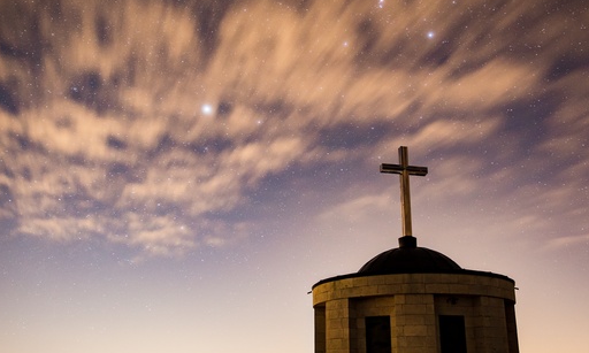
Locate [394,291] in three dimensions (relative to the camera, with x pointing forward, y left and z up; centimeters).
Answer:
(1790, -323, -374)

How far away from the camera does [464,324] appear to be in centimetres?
1802

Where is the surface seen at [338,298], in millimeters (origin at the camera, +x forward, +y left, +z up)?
(18920, -1522, -4191)

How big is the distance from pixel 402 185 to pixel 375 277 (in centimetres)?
484

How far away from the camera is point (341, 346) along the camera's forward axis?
18.3 metres

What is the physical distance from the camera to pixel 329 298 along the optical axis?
63.4 feet

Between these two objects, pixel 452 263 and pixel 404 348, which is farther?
pixel 452 263

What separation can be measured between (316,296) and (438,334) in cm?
477

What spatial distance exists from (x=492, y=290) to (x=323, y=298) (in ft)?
18.9

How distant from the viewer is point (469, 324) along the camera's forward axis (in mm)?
18037

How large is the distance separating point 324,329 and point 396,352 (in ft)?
12.8

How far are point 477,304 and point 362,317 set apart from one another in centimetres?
380

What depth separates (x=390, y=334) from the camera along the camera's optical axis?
18.0 m

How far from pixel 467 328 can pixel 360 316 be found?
11.4 feet

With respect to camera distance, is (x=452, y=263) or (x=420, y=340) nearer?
(x=420, y=340)

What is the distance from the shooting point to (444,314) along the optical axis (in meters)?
17.9

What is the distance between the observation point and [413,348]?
17.2 metres

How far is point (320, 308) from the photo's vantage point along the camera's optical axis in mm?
21083

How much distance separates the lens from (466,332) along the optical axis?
17.9 m

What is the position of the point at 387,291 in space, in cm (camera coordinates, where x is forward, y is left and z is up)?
(1799, -302, -376)
